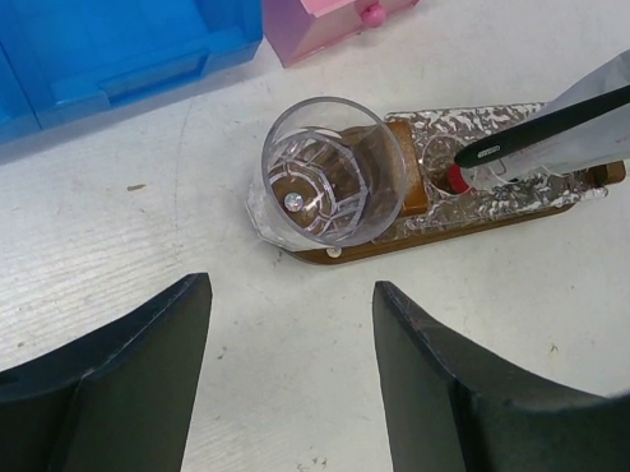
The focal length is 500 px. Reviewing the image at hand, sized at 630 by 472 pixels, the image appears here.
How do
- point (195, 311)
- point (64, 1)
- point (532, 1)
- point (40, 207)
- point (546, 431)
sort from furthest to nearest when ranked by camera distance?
point (532, 1)
point (64, 1)
point (40, 207)
point (195, 311)
point (546, 431)

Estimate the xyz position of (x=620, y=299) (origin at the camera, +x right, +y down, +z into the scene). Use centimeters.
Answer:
(29.2, 6.0, 48.1)

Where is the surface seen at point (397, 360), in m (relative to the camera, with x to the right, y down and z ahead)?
(0.018, 0.027, 0.109)

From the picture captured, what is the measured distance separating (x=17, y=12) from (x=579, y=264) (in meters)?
0.503

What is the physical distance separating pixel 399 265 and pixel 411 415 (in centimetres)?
31.6

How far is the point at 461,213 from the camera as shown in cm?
32.1

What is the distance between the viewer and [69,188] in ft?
1.087

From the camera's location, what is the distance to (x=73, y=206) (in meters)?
0.331

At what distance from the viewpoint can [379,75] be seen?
428mm

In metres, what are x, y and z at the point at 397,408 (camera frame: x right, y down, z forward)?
(0.018, 0.038, 0.110)

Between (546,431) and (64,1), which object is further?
(64,1)

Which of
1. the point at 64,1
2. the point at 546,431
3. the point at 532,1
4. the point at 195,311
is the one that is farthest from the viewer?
the point at 532,1

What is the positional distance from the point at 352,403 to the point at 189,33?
0.302m

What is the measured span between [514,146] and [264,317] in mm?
202

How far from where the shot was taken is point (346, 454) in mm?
367

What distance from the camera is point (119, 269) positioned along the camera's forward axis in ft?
1.097

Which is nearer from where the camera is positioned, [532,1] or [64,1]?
[64,1]

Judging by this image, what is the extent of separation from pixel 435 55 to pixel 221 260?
0.882 feet

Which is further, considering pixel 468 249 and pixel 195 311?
pixel 468 249

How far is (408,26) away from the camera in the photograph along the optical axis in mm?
447

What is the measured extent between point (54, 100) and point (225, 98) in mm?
128

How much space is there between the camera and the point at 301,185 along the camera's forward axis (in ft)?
1.148

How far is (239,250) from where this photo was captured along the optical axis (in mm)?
364
